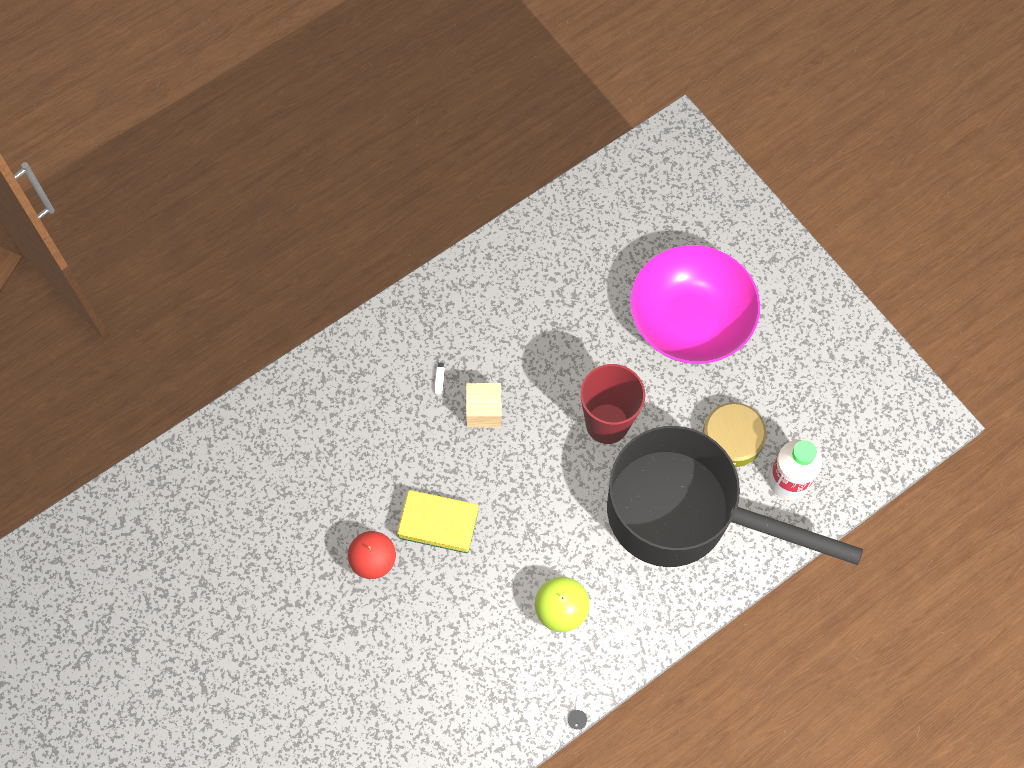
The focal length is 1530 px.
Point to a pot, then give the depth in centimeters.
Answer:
[688, 501], 208.1 centimeters

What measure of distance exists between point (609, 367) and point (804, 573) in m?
1.005

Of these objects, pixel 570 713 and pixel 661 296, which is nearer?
pixel 570 713

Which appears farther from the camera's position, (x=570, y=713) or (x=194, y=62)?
(x=194, y=62)

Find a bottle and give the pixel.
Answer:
[795, 469]

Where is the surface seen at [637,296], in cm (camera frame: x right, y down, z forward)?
(17.7, -12.3, 215.8)

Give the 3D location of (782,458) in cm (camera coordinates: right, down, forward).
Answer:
(35.6, 9.8, 201.4)

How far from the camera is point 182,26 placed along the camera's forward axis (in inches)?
130.02

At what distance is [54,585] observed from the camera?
203.7 centimetres

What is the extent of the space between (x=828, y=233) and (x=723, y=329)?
1043mm

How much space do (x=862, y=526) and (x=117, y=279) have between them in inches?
60.88

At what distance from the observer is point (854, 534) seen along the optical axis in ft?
9.506

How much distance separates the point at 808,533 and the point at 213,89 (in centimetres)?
183.1

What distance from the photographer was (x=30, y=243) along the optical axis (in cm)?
282.5

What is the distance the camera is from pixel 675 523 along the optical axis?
6.791 ft

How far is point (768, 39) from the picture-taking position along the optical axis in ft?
10.826

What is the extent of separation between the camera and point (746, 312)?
2160 mm

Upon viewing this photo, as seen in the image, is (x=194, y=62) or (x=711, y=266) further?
(x=194, y=62)

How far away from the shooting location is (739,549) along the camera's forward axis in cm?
206.1
